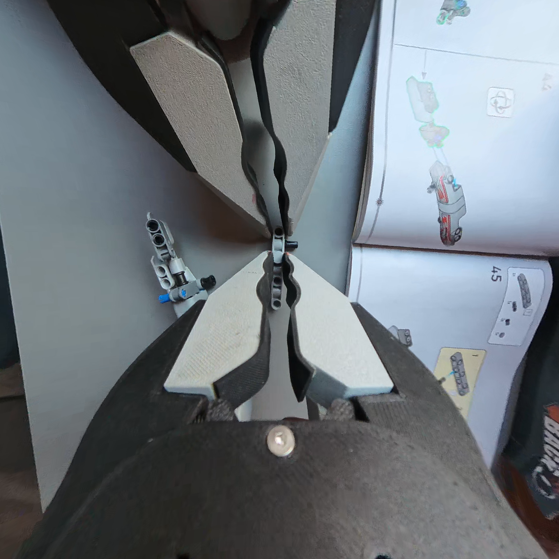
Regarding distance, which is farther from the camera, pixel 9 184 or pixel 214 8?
pixel 9 184

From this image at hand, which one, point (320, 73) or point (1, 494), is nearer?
point (320, 73)

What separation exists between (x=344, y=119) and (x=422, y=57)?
0.156ft

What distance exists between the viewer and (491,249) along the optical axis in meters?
0.147

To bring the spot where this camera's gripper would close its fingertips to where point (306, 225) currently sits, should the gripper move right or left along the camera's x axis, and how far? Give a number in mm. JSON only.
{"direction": "right", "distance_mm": 19}

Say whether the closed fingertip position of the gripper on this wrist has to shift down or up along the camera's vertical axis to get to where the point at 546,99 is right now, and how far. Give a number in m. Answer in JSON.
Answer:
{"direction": "up", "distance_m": 0.087}

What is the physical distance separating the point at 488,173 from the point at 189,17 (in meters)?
0.158

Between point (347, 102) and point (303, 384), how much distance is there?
0.525 feet

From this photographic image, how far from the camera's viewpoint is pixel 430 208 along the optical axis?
132 millimetres

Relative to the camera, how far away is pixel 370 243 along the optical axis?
0.491 feet

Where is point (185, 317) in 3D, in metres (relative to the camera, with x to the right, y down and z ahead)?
(-0.035, 0.014, 0.087)

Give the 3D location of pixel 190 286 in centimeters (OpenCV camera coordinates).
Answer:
(-5.5, 0.5, 14.7)

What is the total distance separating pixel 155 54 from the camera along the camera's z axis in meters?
0.072

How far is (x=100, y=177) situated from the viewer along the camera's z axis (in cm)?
15.5

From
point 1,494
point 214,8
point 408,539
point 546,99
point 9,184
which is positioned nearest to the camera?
point 408,539

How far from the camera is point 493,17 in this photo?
0.419 ft

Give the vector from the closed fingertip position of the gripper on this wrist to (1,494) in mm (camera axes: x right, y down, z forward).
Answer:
(-1159, 910, 824)

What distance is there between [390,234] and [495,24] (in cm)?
12.4

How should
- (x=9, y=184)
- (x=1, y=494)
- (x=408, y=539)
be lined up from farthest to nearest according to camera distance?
(x=1, y=494) > (x=9, y=184) > (x=408, y=539)

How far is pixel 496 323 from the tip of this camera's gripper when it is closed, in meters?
0.152

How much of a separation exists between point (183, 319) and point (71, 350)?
0.157m

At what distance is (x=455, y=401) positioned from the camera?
0.175 meters

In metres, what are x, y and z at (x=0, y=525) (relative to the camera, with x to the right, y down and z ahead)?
(-1.311, 1.157, 1.101)

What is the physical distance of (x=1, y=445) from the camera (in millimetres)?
283

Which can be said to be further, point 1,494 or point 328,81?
point 1,494

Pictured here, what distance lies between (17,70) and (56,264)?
0.394 ft

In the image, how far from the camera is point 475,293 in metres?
0.153
